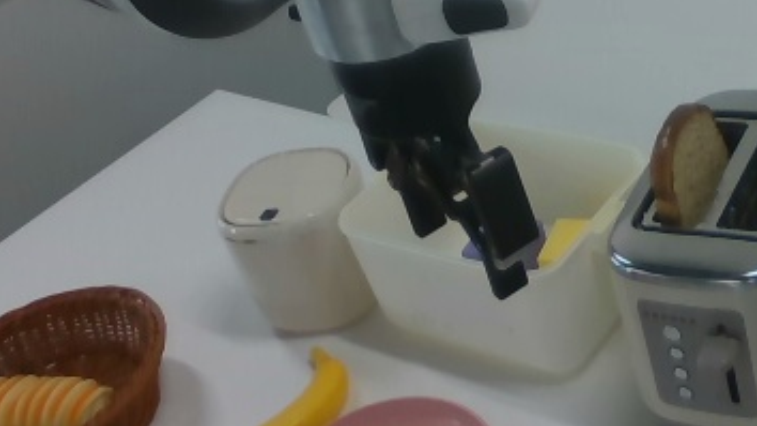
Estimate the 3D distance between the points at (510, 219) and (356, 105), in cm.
10.8
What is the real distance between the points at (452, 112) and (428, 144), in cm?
2.9
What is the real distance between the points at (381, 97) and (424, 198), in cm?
14.0
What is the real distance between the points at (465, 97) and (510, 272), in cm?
10.7
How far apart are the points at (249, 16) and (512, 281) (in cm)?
23.7
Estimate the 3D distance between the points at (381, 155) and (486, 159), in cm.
13.1
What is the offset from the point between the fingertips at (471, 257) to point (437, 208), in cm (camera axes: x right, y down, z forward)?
-2.3, -2.9, 2.8
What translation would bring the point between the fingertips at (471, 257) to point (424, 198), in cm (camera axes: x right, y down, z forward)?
-3.0, -3.6, 1.8
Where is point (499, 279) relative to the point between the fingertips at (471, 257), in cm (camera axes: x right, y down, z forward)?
1.9, 0.8, -4.8
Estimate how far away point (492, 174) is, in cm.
68.8
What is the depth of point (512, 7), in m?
0.64
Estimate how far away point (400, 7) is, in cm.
64.3
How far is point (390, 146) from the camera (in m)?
0.74
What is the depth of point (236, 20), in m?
0.58
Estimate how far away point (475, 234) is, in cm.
72.2
